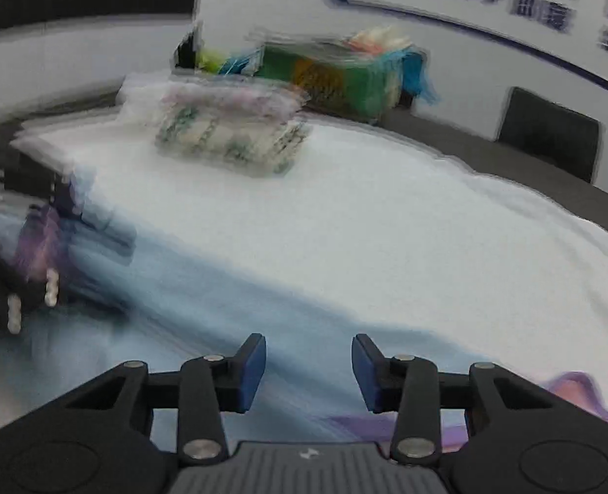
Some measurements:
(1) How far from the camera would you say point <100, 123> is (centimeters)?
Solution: 43.4 centimeters from the camera.
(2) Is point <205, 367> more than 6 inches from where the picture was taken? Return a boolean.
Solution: False
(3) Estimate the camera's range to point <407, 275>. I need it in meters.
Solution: Around 0.264 meters.
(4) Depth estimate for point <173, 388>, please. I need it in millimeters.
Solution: It's 81 millimeters away.
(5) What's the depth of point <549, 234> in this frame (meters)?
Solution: I'd say 0.379 meters.
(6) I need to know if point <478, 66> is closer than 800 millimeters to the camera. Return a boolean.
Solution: False
